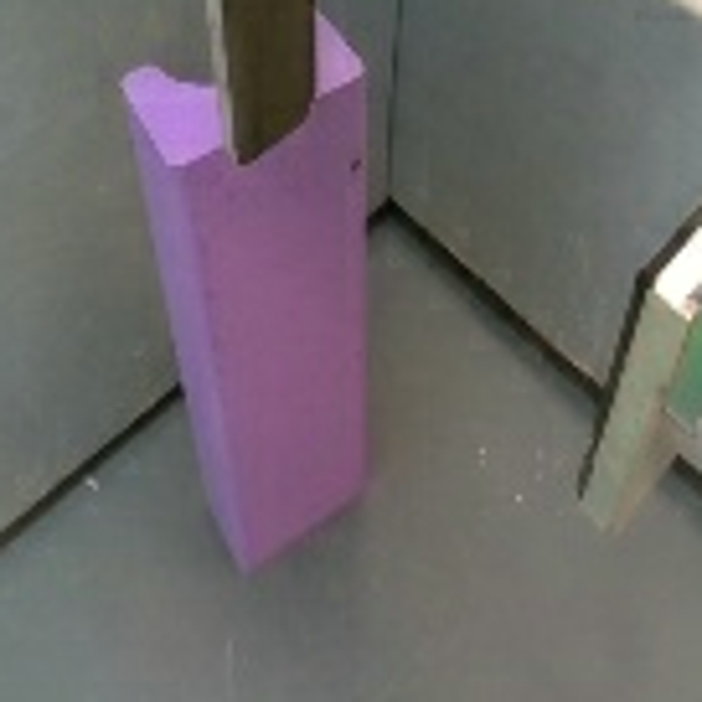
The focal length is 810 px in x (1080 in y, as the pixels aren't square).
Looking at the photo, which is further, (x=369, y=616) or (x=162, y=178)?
(x=369, y=616)

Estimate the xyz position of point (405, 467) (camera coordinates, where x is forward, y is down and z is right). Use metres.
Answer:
(0.344, 0.037, 0.023)

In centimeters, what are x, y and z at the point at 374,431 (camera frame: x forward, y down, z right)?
(35.4, 2.7, 1.0)

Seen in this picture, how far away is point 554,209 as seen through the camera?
0.37 meters

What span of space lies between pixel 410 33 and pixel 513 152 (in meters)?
0.08

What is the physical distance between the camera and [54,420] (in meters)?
0.33

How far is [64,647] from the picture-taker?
303 mm

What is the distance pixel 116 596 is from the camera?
314 mm

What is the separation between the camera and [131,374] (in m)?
0.35

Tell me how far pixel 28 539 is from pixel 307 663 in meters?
0.12

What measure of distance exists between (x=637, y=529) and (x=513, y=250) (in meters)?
0.11

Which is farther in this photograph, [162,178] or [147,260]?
[147,260]

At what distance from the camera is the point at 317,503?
320 millimetres

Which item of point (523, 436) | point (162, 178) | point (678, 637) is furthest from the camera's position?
point (523, 436)

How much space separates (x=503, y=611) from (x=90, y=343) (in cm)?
18.7

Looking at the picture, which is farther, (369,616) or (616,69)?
(616,69)

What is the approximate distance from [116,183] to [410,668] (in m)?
0.19

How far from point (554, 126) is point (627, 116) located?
0.03m

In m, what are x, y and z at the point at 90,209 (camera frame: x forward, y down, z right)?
(0.341, -0.044, -0.107)

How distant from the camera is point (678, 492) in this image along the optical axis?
1.096 ft

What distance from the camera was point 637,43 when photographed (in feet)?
1.18

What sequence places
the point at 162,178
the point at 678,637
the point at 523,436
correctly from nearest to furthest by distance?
the point at 162,178 → the point at 678,637 → the point at 523,436

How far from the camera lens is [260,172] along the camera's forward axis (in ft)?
0.73
